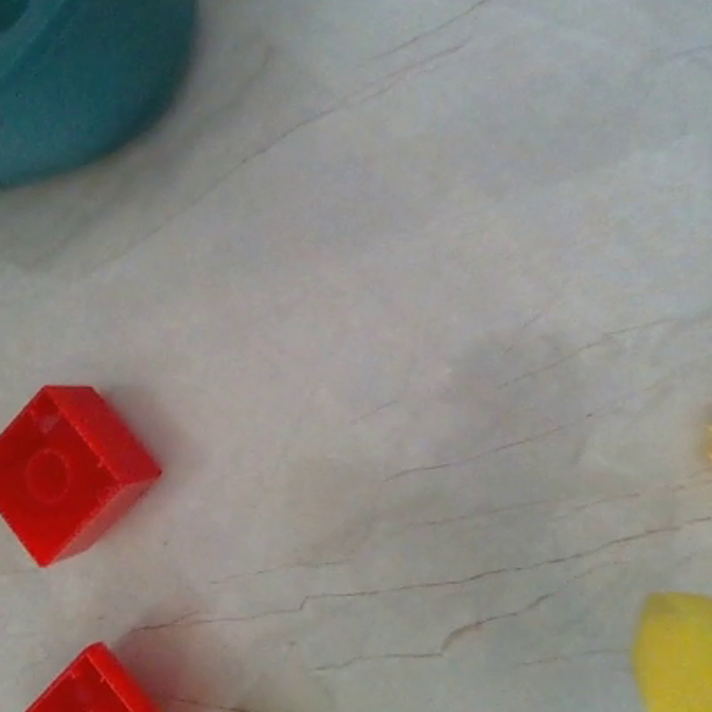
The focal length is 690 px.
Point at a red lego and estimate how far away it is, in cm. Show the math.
Position in the image: (67, 468)
Opposite edges: (6, 519), (120, 419)
Span in pixels = sqrt((120 - 6)^2 + (519 - 419)^2) = 152 px
Actual span: about 3.6 cm
Depth = focal length * actual span / span in pixels = 690 * 3.6 / 152 = 16.3 cm
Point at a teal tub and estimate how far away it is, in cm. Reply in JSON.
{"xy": [0, 72], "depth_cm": 11.9}
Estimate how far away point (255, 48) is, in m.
0.175
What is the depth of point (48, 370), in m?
0.191
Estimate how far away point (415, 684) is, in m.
0.161
